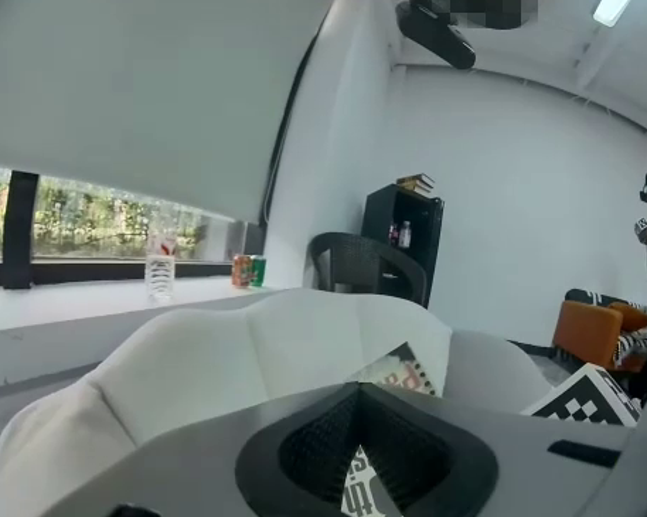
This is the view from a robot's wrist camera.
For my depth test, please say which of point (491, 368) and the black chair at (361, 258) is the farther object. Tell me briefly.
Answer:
Looks like the black chair at (361, 258).
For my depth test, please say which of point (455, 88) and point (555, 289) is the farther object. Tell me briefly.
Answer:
Looks like point (455, 88).
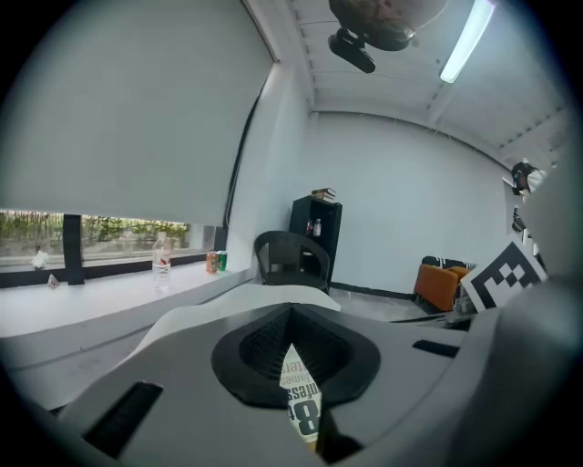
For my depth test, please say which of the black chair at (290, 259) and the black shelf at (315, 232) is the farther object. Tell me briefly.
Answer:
Looks like the black shelf.
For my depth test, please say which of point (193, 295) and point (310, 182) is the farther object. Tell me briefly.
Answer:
Looks like point (310, 182).
